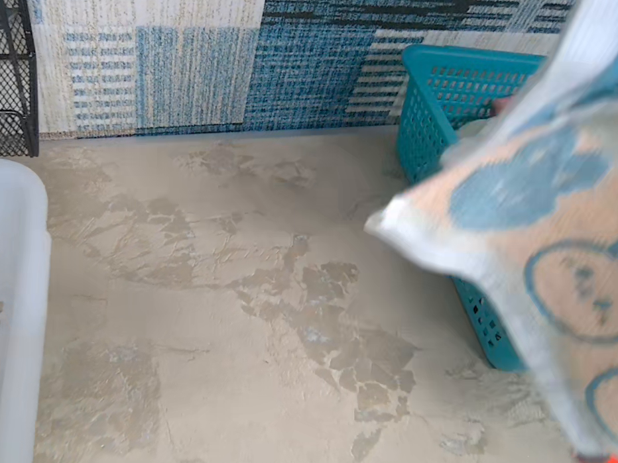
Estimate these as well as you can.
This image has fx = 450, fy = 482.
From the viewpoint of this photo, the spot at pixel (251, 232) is 0.44 m away.
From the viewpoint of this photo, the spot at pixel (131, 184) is 0.43 m away.
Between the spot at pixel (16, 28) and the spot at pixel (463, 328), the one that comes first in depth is the spot at pixel (16, 28).
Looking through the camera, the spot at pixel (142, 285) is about 0.37 m away.
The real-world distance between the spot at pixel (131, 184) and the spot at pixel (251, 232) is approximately 0.13 m.
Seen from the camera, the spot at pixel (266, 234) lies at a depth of 0.45 m.
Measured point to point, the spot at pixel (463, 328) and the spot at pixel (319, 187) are 0.20 m apart.
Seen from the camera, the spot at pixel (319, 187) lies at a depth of 0.51 m.
